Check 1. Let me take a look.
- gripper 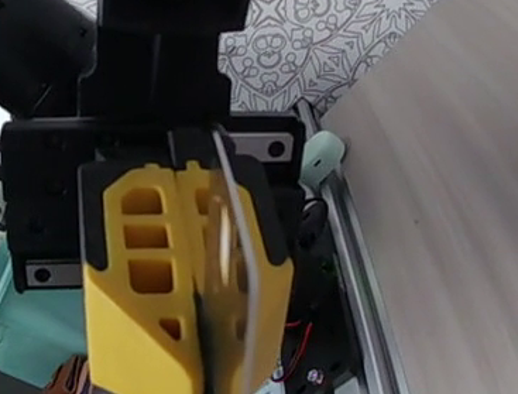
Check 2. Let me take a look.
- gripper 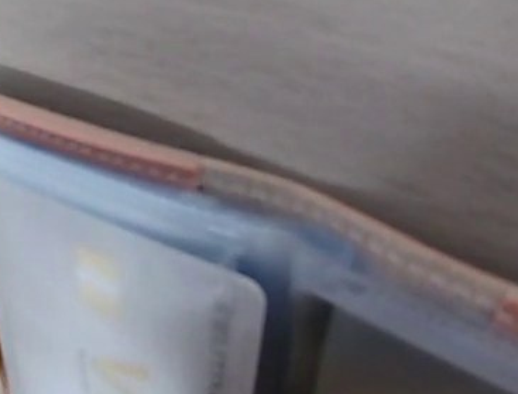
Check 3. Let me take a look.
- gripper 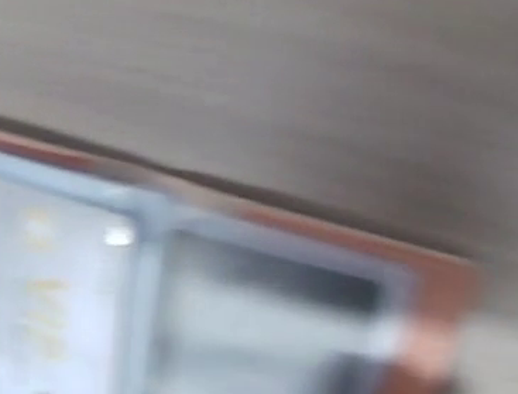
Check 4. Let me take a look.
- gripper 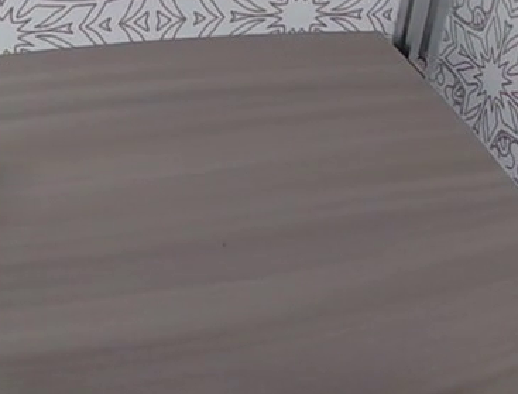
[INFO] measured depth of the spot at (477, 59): 459 mm
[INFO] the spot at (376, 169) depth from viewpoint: 333 mm
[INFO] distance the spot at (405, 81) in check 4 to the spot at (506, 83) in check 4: 87 mm
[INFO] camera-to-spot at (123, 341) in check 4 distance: 231 mm
